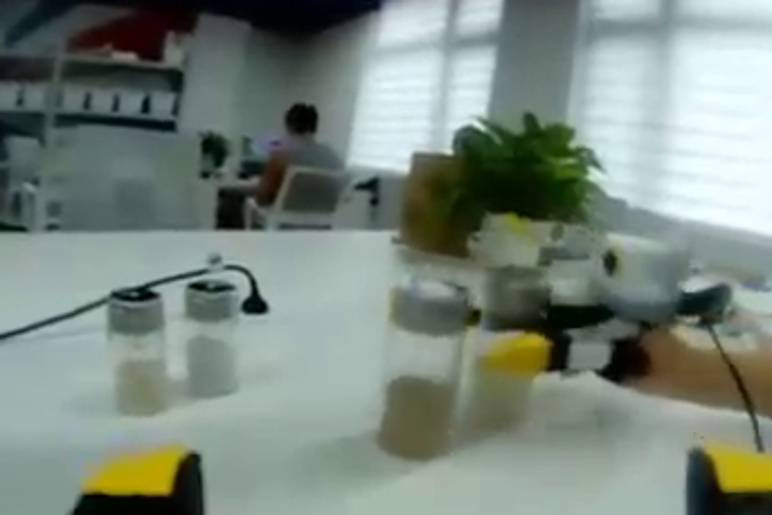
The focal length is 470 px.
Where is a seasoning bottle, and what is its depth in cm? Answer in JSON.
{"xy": [422, 347], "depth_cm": 30.2}
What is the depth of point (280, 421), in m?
0.33
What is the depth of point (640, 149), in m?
2.48
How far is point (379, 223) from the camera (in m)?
3.98
